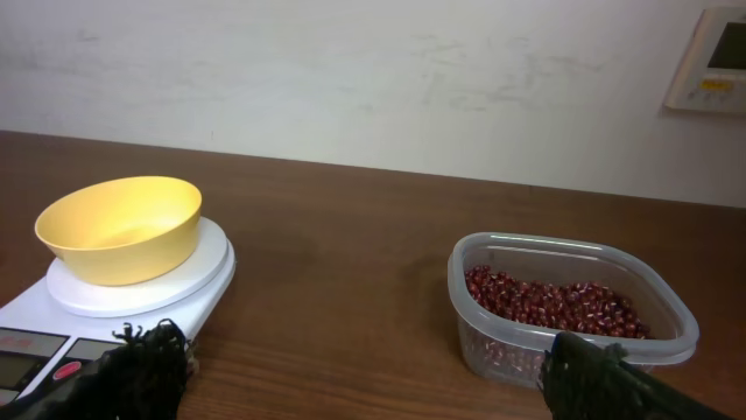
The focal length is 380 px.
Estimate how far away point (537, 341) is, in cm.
23.4
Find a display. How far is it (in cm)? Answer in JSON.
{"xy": [726, 47], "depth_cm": 47.4}
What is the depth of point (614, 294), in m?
0.31
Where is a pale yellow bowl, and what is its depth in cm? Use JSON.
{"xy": [118, 228], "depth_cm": 36.0}
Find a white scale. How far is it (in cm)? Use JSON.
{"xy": [61, 320], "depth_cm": 28.7}
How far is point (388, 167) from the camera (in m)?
0.63
